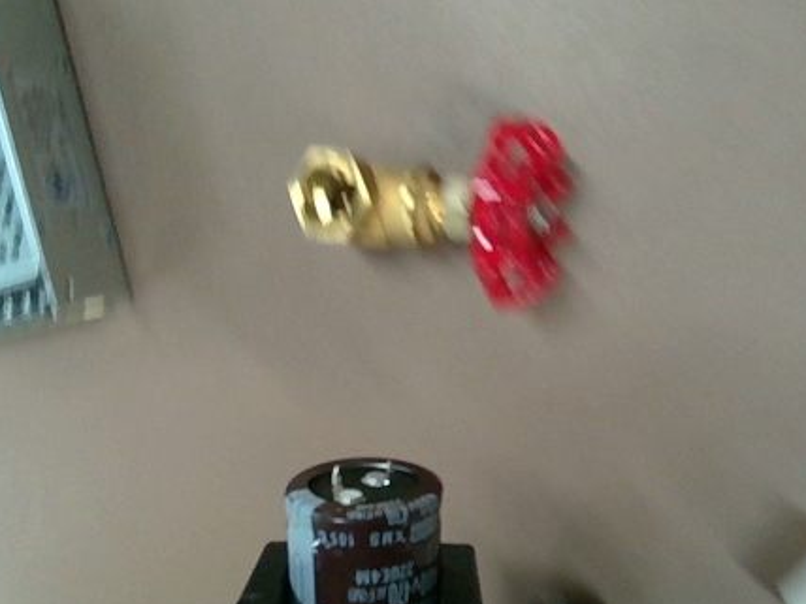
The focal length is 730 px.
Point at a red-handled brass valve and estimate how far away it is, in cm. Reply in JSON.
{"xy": [447, 217], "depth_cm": 20.9}
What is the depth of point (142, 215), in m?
0.27
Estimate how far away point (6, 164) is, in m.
0.24
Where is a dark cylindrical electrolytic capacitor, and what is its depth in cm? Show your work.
Location: (362, 593)
Edges: (294, 600), (437, 600)
Apparent size = 437 - 294 = 143 px
True size ≈ 2.6 cm
Depth = focal length * true size / apparent size = 730 * 2.6 / 143 = 13.3 cm
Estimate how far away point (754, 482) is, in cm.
21.9
